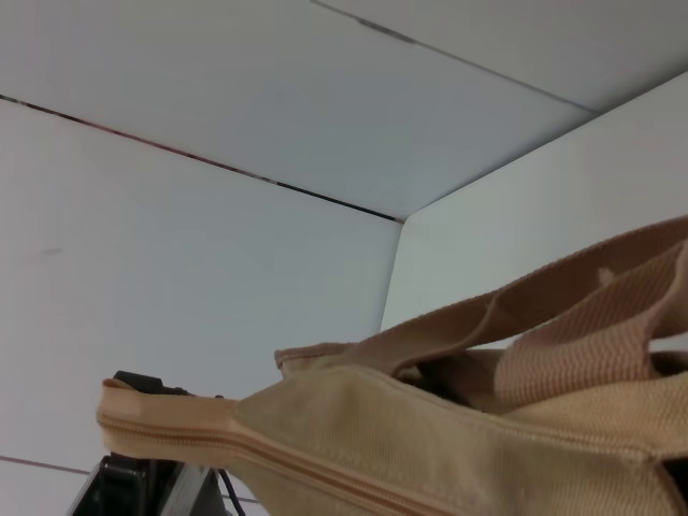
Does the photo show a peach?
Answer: No.
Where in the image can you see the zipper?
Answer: (216,435)
